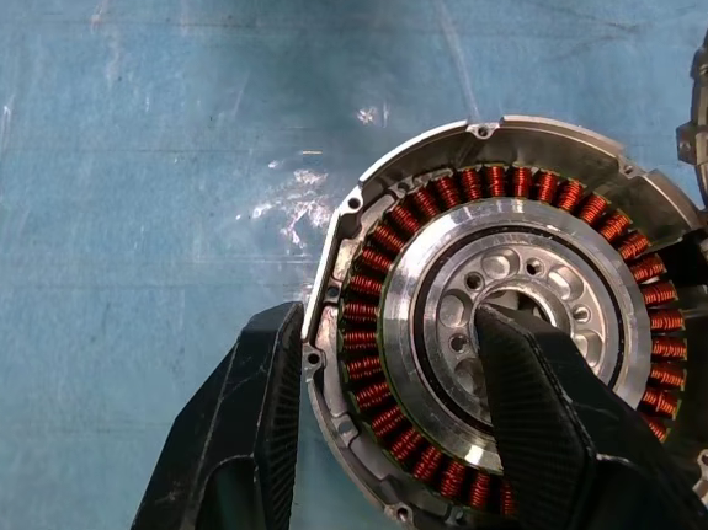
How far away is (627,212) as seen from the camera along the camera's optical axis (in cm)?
11.9

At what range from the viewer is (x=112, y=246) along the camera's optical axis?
0.419 ft

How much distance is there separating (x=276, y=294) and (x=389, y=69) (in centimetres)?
7.7

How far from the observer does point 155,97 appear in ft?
0.453

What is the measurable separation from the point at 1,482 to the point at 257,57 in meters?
0.131

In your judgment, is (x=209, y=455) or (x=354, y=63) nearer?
(x=209, y=455)

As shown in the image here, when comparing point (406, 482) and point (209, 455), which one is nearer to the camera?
point (209, 455)

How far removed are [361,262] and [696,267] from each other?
7.5 cm

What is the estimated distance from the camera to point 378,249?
0.375ft

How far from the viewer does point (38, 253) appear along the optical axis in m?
0.125

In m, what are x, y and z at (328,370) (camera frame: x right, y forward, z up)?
(-0.006, 0.108, -0.024)

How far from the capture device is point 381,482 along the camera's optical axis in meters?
0.103

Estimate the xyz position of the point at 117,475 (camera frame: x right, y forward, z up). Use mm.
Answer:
(-57, 115, -51)

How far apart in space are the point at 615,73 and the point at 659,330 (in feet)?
0.292

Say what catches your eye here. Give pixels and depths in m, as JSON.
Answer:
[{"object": "motor housing", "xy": [436, 327], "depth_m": 0.108}]

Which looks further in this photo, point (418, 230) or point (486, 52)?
point (486, 52)

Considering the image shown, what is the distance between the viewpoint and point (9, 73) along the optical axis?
5.33 inches

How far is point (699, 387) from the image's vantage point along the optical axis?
0.107 meters
